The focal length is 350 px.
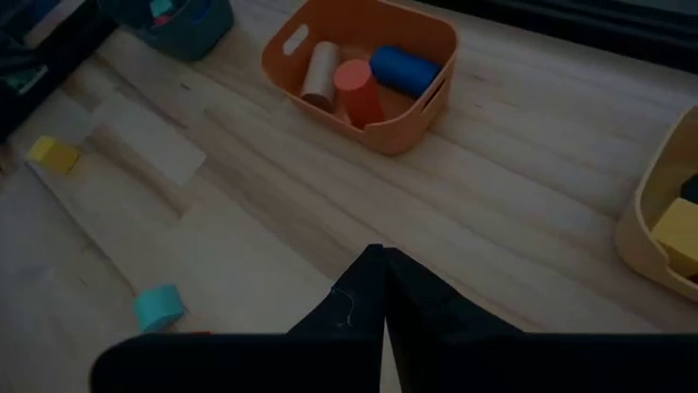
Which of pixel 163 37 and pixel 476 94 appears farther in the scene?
pixel 163 37

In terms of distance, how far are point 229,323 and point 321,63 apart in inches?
9.24

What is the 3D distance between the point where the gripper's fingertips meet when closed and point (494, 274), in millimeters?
162

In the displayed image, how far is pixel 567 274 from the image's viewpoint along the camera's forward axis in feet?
0.75

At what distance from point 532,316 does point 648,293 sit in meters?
0.07

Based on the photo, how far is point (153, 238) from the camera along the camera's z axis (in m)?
0.33

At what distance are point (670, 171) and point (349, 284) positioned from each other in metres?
0.26

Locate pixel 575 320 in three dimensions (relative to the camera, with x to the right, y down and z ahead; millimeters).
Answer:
(138, 75, 219)

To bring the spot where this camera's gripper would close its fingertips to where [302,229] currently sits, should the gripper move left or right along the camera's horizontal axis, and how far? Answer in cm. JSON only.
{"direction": "left", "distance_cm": 5.1}

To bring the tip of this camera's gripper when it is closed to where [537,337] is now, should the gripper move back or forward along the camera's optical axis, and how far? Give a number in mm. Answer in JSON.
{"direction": "back", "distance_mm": 73}

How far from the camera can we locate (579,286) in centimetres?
22.5

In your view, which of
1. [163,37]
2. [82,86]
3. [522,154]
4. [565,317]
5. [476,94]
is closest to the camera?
[565,317]

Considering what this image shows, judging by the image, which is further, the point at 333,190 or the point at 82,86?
the point at 82,86

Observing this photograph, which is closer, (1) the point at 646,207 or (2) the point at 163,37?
(1) the point at 646,207

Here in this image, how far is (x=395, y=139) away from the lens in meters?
0.27

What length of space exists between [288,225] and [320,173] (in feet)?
0.17

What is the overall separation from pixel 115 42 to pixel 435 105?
472 millimetres

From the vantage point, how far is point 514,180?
264mm

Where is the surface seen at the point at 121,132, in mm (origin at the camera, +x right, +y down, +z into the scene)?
(-267, -77, 409)

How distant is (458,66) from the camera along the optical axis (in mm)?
318

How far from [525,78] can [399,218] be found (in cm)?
15.9

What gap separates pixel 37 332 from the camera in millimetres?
326

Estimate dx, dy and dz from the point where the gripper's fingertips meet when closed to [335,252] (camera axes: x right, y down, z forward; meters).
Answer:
(-0.024, 0.023, 0.170)

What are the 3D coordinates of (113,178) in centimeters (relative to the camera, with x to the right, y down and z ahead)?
(-25.7, -2.2, 38.2)

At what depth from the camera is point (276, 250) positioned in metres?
0.29

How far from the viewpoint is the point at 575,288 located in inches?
8.87

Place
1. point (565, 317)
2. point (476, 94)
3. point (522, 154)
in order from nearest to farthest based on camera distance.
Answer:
point (565, 317) → point (522, 154) → point (476, 94)
